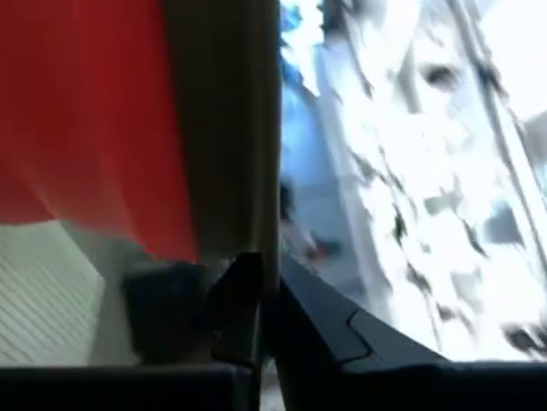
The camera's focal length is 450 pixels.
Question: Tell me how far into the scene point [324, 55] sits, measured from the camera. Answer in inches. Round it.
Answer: Around 174 inches.

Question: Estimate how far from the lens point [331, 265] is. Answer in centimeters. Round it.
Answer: Looks like 416 centimeters.

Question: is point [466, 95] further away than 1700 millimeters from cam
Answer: yes

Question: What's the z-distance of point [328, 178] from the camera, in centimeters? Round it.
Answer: It's about 429 centimeters away.

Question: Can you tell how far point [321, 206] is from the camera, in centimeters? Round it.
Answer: It's 426 centimeters away.

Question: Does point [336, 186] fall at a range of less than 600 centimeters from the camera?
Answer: yes

